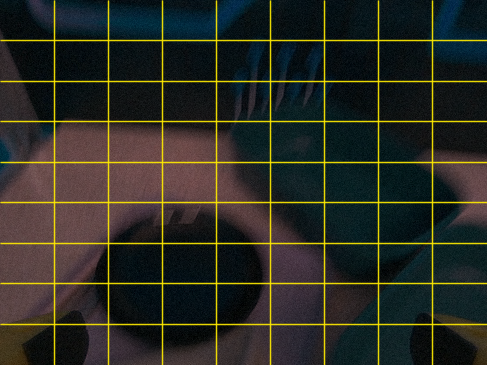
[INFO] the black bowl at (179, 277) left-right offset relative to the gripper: 6.4 centimetres left
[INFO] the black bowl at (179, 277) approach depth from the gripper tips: 17.9 centimetres
